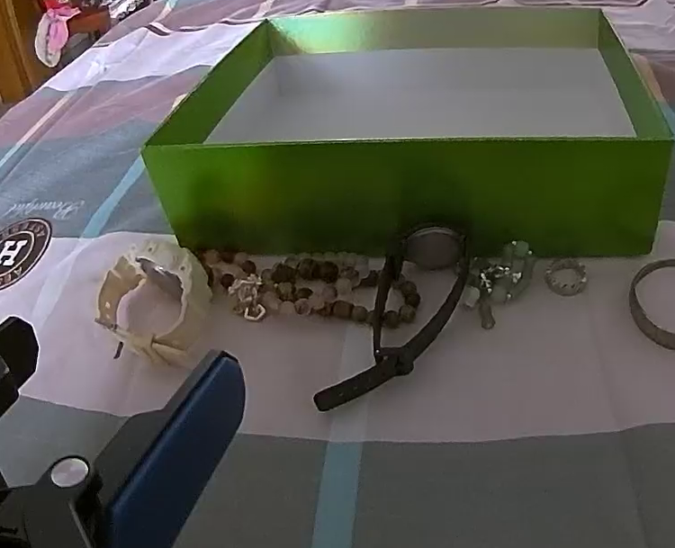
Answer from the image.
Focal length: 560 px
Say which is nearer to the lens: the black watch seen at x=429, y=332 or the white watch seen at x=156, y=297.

black watch

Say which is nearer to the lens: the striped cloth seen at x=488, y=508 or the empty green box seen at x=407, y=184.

striped cloth

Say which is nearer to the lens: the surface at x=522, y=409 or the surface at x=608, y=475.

surface at x=608, y=475

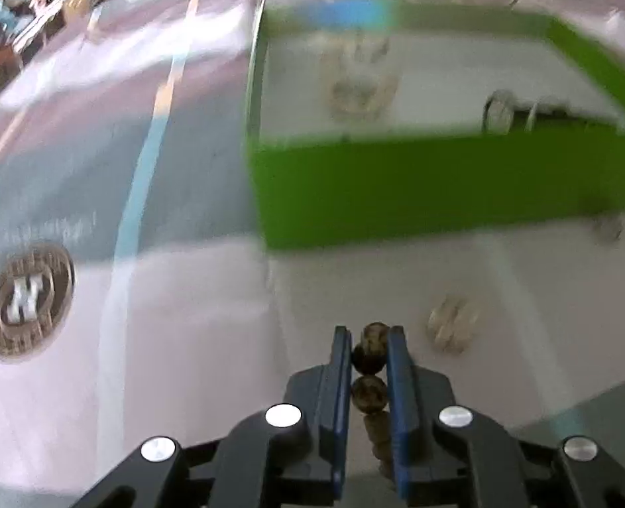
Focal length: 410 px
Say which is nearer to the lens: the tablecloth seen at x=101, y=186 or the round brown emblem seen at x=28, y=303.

round brown emblem

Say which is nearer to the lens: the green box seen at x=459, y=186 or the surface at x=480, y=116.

green box seen at x=459, y=186

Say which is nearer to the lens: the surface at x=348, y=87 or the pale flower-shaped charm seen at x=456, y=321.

pale flower-shaped charm seen at x=456, y=321

